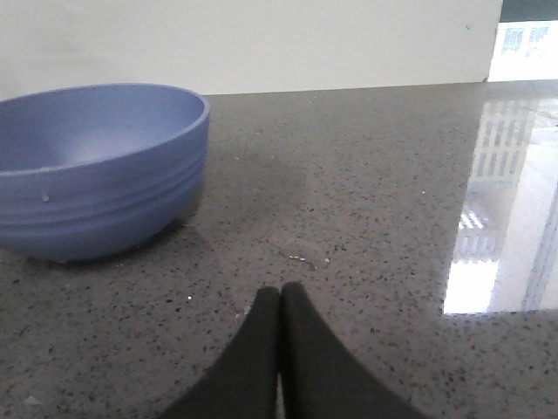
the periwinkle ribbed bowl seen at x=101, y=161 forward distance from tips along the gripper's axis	7.7 centimeters.
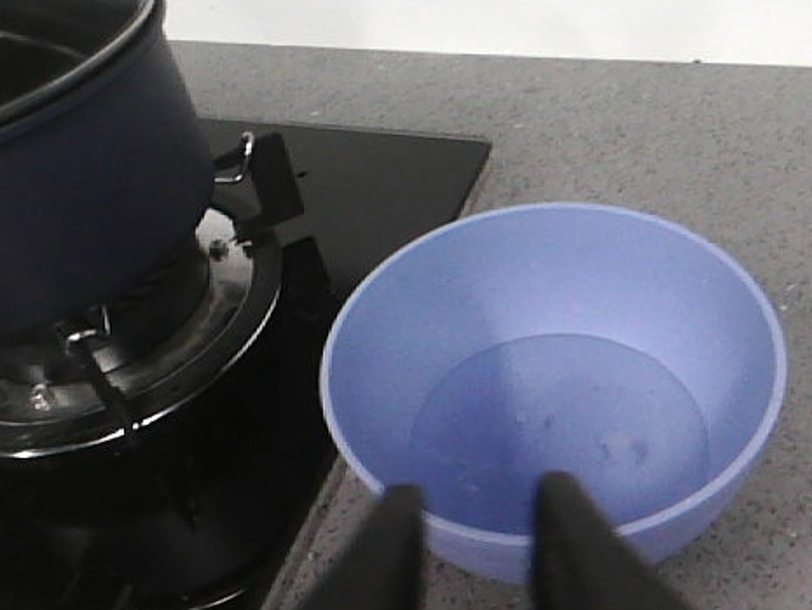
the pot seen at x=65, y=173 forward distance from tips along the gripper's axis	18.9 centimeters.
